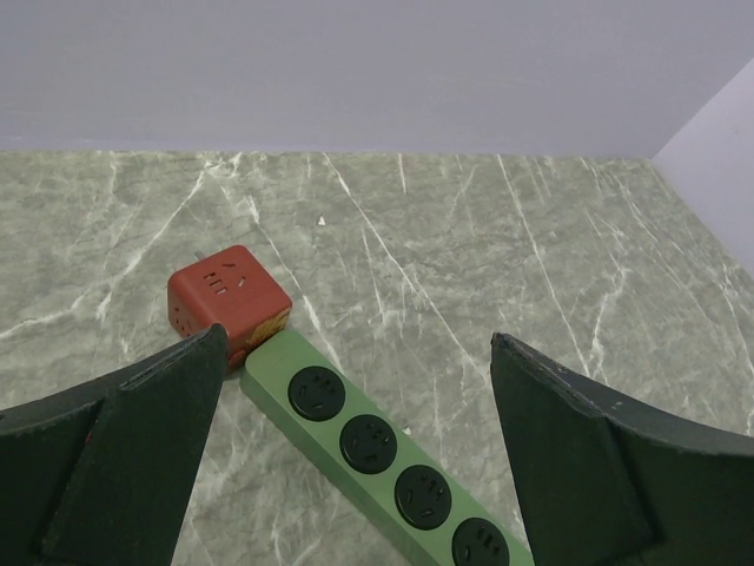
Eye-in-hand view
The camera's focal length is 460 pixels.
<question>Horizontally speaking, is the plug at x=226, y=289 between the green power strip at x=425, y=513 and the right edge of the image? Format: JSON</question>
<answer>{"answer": "no"}</answer>
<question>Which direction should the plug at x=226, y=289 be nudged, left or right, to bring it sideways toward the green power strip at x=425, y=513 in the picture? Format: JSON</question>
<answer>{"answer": "right"}</answer>
